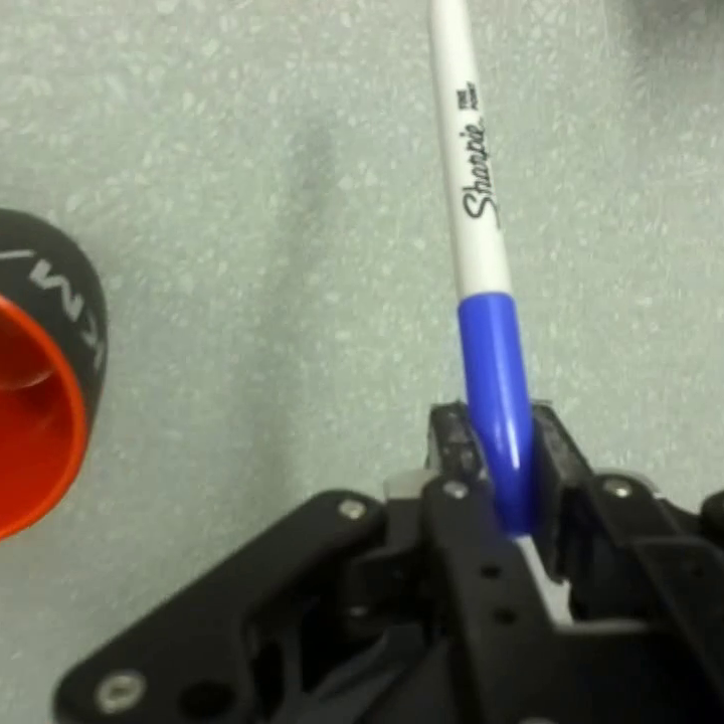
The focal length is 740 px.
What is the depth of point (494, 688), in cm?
7.5
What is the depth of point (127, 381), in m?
0.29
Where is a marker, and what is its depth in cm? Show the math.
Position in the image: (487, 308)
Endpoints: (455, 270), (507, 262)
Apparent size = √((507 - 455)² + (270 - 262)²) = 53 px
True size ≈ 1.2 cm
Distance from the camera = focal length × true size / apparent size = 740 × 1.2 / 53 = 16.8 cm
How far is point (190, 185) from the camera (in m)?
0.26
